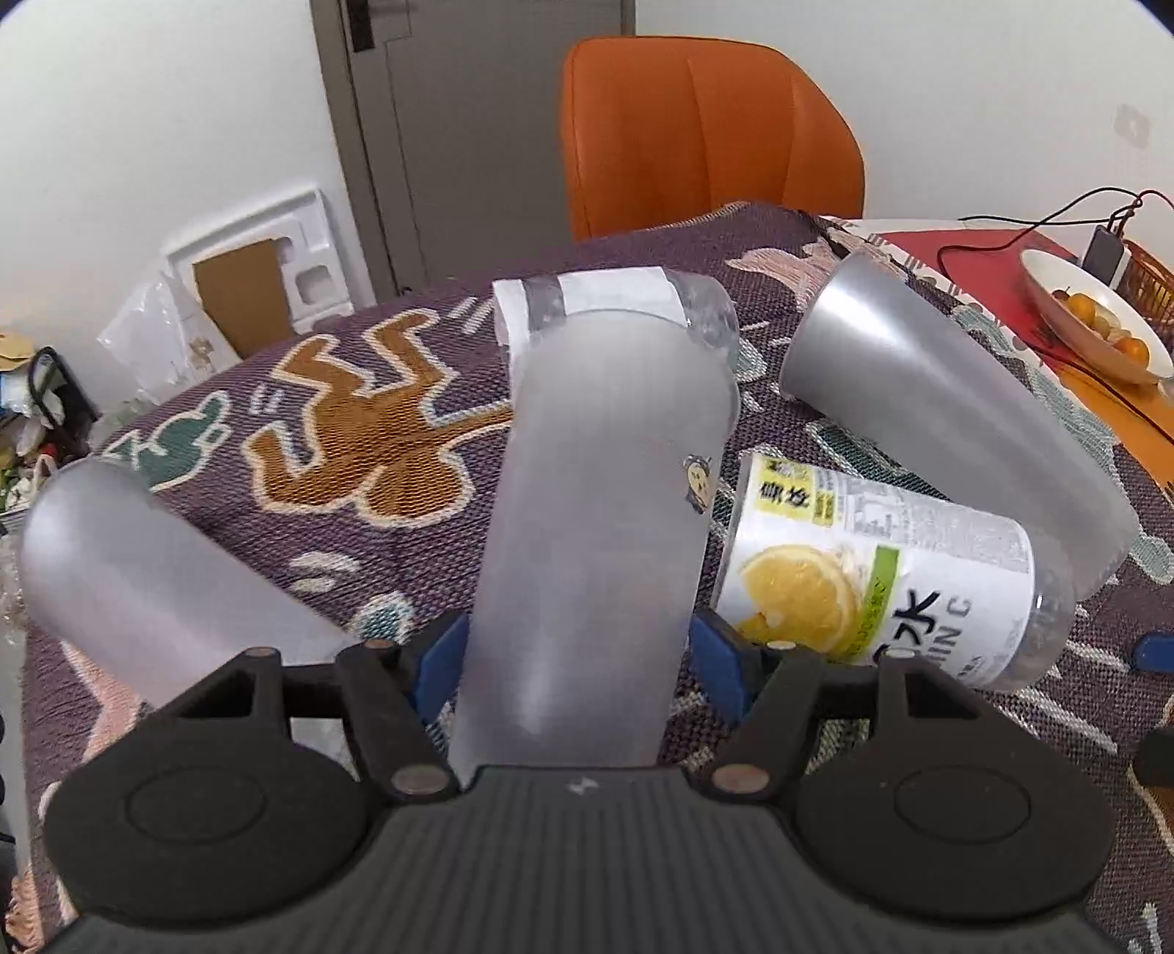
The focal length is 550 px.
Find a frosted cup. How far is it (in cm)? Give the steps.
Position in the image: (593, 515)
Endpoints: (488, 535), (699, 572)
Size in the image = √((699 − 488)² + (572 − 535)²) = 214 px
Physical size ≈ 5.8 cm
Distance from the camera = focal length × physical size / size in the image = 550 × 5.8 / 214 = 14.9 cm
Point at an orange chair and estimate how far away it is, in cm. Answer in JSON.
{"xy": [705, 132], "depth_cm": 59.9}
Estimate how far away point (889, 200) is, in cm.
82.6
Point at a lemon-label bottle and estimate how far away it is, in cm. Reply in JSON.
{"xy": [881, 579], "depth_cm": 13.8}
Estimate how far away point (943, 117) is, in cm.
61.8
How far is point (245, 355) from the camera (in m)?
1.300
